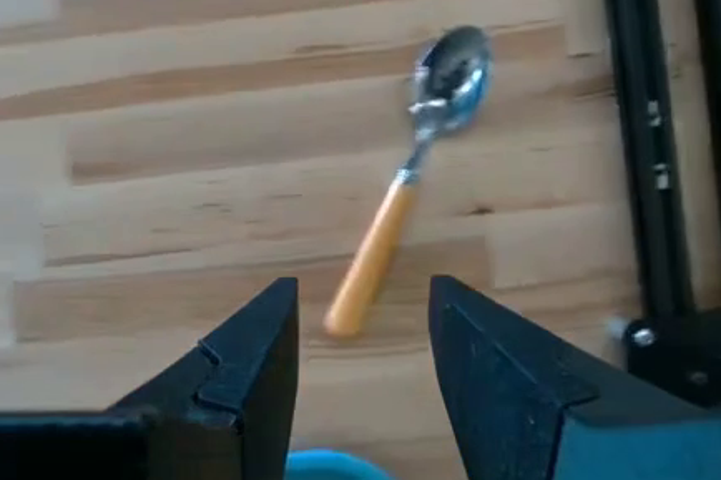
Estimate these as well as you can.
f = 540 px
Q1. how far is the spoon at (451, 73) off the gripper line vertically in the hand cam
Give it in inches.
A1. up by 0.6 inches

Q2. What lateral offset do the fingertips have to make up to be aligned with the spoon at (451, 73)?
a: right by 2.7 inches b: left by 2.7 inches
A2. a: right by 2.7 inches

Q3. Depth to the spoon at (451, 73), please.
a: 19.5 inches b: 12.8 inches c: 29.9 inches d: 8.3 inches
A3. b: 12.8 inches

